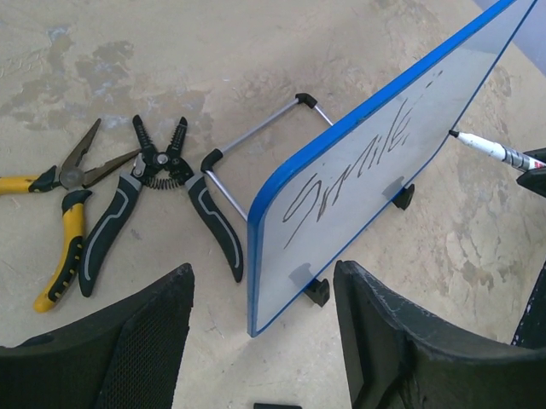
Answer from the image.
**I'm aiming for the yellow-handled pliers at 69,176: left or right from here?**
left

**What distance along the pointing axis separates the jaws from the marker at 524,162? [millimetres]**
105 millimetres

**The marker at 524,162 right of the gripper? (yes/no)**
yes

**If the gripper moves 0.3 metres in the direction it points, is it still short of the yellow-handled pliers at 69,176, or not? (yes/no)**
no

